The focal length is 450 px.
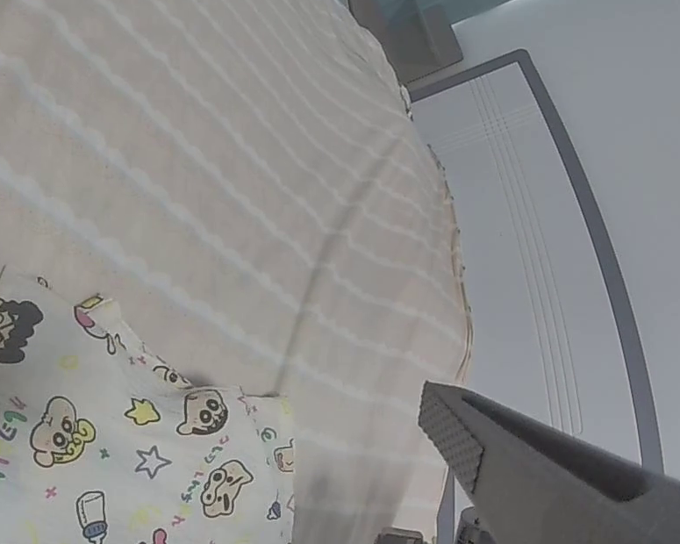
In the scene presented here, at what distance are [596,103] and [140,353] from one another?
137.2 centimetres

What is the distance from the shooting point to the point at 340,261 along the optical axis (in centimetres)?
71.0

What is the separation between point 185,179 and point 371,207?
44.9 cm

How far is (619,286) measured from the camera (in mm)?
1022

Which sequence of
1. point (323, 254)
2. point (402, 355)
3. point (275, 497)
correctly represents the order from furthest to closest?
point (402, 355), point (323, 254), point (275, 497)

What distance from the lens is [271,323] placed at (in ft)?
1.729

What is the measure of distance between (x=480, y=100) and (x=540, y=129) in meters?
0.228

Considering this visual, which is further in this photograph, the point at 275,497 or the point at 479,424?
the point at 275,497

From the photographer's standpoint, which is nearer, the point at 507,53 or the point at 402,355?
the point at 402,355

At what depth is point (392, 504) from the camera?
68.9 cm

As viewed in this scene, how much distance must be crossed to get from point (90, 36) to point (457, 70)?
55.79 inches

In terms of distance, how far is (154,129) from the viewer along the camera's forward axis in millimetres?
400

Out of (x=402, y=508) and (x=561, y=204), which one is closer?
(x=402, y=508)

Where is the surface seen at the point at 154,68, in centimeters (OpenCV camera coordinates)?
(-18.9, -21.2, 41.5)

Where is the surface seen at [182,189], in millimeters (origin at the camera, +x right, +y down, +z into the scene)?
(-153, -79, 423)

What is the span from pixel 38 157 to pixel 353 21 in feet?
3.725

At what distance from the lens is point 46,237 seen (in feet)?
0.907

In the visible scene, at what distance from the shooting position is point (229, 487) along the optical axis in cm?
36.7

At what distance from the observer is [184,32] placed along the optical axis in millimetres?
479

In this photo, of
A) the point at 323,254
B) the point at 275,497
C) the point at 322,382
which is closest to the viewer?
the point at 275,497

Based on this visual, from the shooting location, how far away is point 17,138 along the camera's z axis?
259mm

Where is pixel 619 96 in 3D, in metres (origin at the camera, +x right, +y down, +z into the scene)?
(0.831, -0.452, 1.200)

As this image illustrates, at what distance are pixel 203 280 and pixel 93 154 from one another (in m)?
0.162
